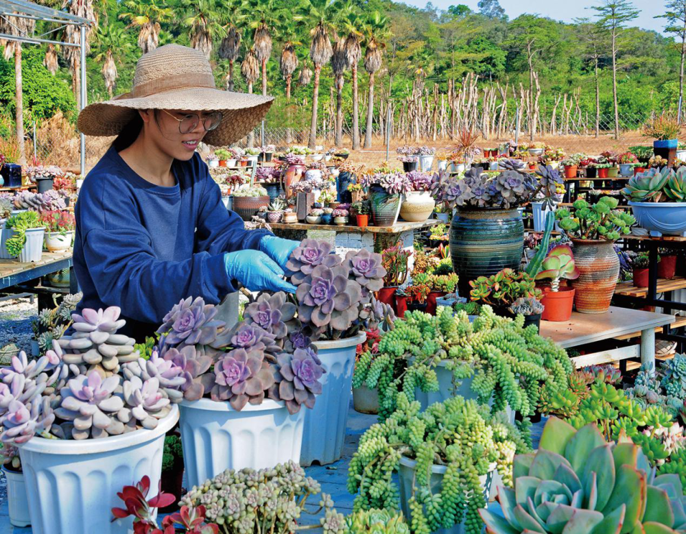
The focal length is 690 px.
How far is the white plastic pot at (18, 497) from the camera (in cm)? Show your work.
Edge pixels: (13, 470), (20, 527)
Actual size ≈ 15.6 cm
Size in pixels = √((20 - 13)² + (527 - 470)²) = 57 px
Distance = focal length · actual size / size in pixels = 690 · 15.6 / 57 = 188.8 cm
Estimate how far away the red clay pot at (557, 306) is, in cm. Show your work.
Edge pixels: (561, 289), (561, 321)
Actual size ≈ 14.5 cm
Size in pixels = 321 - 289 = 32 px
Distance = focal length · actual size / size in pixels = 690 · 14.5 / 32 = 312.7 cm
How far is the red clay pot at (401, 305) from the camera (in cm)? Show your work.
Edge pixels: (401, 295), (401, 318)
Actual size ≈ 13.5 cm
Size in pixels = 318 - 295 = 23 px
Distance = focal length · actual size / size in pixels = 690 · 13.5 / 23 = 405.0 cm
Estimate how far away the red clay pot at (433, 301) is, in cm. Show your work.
Edge pixels: (438, 291), (428, 313)
Actual size ≈ 13.5 cm
Size in pixels = √((438 - 428)² + (313 - 291)²) = 24 px
Distance = focal length · actual size / size in pixels = 690 · 13.5 / 24 = 388.1 cm
